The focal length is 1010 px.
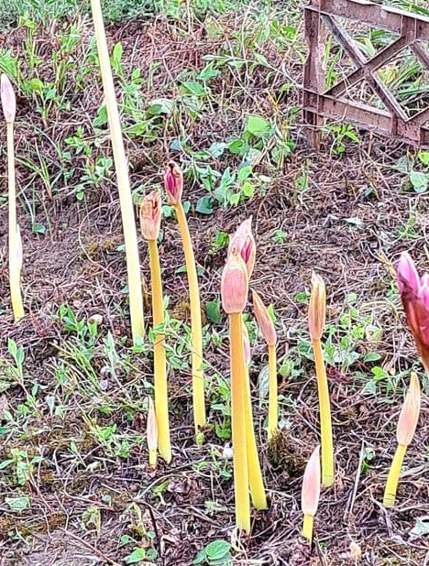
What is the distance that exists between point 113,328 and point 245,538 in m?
0.93

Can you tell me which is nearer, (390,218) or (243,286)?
(243,286)

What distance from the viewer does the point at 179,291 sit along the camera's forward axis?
9.56 feet

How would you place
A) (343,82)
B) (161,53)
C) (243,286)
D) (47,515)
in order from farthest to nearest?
(161,53)
(343,82)
(47,515)
(243,286)

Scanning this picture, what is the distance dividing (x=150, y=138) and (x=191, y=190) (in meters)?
0.31

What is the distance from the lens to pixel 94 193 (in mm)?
3399

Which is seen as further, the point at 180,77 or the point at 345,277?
the point at 180,77

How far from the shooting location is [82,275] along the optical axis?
306cm

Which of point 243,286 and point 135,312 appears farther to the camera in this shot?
point 135,312

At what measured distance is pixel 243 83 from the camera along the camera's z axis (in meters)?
3.65

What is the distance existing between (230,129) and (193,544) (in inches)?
69.8

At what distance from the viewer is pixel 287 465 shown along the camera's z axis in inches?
86.4

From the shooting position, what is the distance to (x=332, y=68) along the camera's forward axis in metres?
3.42

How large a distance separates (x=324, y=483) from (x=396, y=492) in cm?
15

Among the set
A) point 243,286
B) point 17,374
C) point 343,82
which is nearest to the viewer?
point 243,286

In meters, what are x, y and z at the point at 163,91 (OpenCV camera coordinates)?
(-0.18, -0.69, 3.67)

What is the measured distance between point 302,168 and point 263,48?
720mm

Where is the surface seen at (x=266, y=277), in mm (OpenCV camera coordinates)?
(147, -16, 2867)

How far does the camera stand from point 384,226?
2964 mm

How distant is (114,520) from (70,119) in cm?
192

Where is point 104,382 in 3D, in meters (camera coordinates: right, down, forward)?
(-0.28, 0.25, 2.56)

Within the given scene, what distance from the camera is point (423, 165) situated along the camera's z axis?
3.18 meters

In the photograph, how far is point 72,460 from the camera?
2.32m
